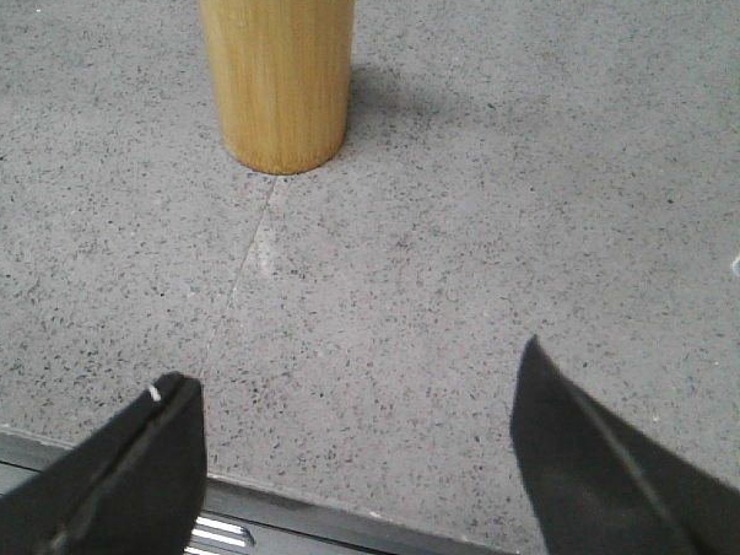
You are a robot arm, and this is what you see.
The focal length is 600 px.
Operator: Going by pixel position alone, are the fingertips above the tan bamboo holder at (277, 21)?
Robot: no
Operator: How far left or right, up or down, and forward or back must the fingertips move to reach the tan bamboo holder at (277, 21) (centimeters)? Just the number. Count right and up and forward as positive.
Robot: -3.5, 7.0, 20.4
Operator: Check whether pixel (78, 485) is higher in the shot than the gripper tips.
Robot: no
